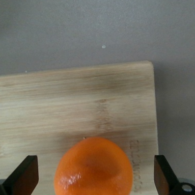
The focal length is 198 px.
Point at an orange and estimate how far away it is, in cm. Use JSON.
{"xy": [93, 169], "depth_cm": 16.0}
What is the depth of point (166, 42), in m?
0.21
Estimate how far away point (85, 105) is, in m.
0.21
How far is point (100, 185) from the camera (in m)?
0.16
